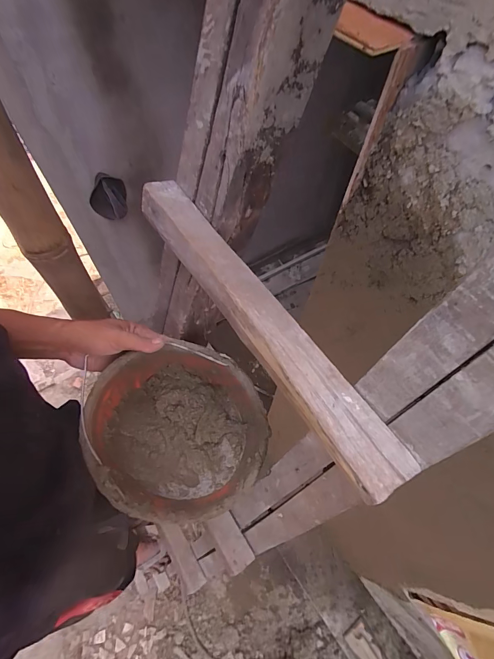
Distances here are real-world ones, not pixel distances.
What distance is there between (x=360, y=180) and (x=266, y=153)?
25.7 cm

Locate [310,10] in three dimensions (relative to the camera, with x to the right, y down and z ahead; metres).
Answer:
(0.047, -0.235, 0.250)

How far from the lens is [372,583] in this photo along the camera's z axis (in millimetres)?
1732

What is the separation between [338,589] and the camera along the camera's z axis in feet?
6.057

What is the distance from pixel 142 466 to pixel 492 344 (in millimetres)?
453

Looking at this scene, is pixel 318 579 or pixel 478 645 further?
pixel 318 579

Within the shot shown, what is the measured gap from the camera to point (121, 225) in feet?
5.821

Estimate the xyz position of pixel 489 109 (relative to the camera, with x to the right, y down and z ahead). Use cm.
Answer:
(26.0, -23.6, 36.3)

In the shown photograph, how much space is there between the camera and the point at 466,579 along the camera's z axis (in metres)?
0.896

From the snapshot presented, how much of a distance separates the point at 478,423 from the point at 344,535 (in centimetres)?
177.2

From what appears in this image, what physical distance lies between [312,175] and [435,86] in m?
1.403

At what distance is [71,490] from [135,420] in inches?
7.20

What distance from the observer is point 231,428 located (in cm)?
51.8

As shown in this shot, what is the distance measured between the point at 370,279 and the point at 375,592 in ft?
6.265

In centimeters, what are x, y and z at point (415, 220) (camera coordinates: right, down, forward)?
(24.6, -16.0, 49.5)

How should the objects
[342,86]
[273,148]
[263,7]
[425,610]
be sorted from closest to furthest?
[263,7]
[273,148]
[342,86]
[425,610]

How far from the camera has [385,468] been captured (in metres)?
0.263

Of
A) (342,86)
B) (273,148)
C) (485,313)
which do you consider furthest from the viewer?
(342,86)

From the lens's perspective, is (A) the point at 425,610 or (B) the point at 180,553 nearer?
(B) the point at 180,553

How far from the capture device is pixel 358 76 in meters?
1.027

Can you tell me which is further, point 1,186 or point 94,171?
point 94,171

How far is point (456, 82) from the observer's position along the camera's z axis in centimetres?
37.1

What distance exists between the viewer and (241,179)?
0.336m
